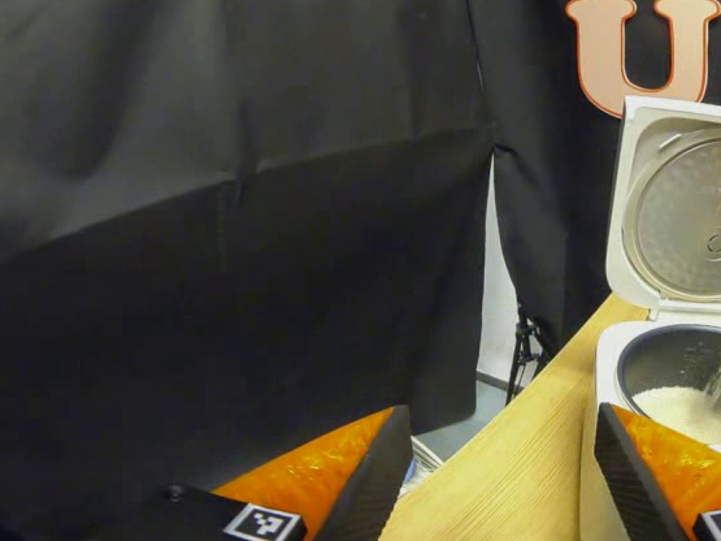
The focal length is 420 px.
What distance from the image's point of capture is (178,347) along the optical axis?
23.33 inches

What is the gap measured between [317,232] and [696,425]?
2.066 feet

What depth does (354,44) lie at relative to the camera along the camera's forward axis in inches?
25.20

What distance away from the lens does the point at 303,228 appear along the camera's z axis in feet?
2.19

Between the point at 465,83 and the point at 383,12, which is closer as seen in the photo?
the point at 383,12

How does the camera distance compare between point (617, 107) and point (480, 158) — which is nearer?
point (617, 107)

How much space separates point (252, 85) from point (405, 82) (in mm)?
336

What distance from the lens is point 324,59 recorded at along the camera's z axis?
0.61 metres

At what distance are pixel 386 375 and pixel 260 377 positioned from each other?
1.120ft

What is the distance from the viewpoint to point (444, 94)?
820 mm

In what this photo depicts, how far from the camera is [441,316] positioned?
1.04m

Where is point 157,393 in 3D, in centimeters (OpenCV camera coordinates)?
(-34.5, 21.8, 59.2)

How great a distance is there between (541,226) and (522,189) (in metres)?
0.12

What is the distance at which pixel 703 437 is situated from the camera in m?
0.30

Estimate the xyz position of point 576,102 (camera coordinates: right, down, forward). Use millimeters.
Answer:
(465, -442, 777)

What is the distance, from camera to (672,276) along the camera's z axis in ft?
1.15

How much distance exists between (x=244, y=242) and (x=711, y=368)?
2.148 ft

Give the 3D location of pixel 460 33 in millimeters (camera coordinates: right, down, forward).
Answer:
(196, -649, 832)

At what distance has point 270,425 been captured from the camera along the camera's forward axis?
73.3cm

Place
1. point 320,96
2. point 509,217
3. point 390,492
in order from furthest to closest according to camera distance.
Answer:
point 509,217 → point 320,96 → point 390,492

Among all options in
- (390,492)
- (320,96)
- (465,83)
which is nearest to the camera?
(390,492)

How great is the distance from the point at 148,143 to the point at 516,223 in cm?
87.1

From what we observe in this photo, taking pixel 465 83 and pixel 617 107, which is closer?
pixel 617 107
